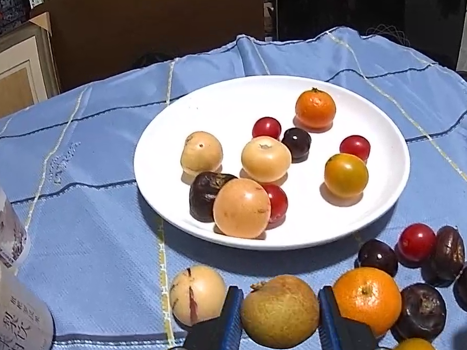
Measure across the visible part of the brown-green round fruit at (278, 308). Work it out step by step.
Real size ≈ 2.5 cm
Endpoints: (268, 280), (292, 347)
Apparent size = sqrt((292 - 268)^2 + (347 - 280)^2) = 71 px
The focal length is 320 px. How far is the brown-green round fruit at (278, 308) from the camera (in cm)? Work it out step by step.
Depth = focal length * real size / apparent size = 320 * 2.5 / 71 = 11.3 cm
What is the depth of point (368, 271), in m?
0.190
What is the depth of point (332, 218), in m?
0.259
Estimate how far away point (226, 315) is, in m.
0.099
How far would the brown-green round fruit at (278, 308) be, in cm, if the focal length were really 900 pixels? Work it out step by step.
Depth = focal length * real size / apparent size = 900 * 2.5 / 71 = 31.7 cm
